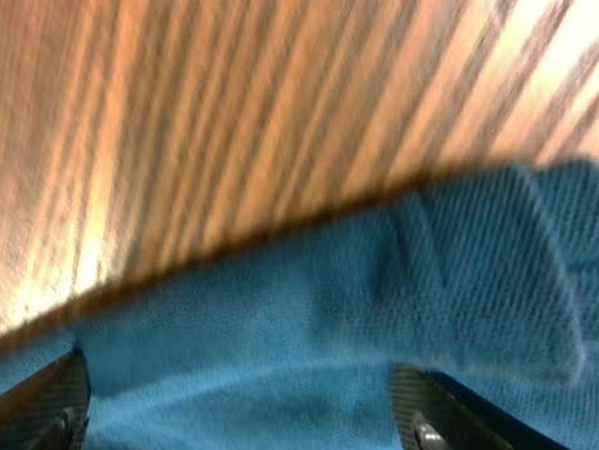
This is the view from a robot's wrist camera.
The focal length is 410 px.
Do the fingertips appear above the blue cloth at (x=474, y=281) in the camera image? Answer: No
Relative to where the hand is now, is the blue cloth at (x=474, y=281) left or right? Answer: Right
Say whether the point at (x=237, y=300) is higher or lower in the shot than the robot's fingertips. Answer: Higher
